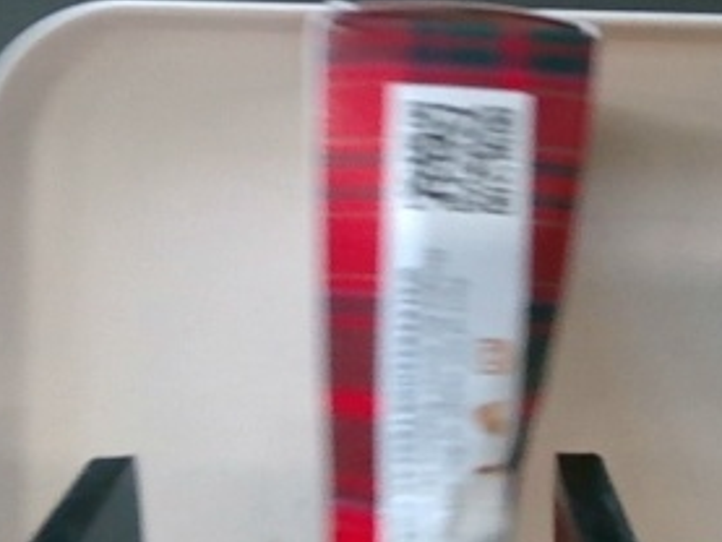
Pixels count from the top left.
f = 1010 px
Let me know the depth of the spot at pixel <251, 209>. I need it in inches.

9.7in

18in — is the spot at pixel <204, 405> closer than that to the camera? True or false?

true

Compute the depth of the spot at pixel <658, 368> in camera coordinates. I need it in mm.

245mm

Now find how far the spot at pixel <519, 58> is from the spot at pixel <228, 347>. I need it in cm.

12.9cm

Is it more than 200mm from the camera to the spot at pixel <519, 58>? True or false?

false

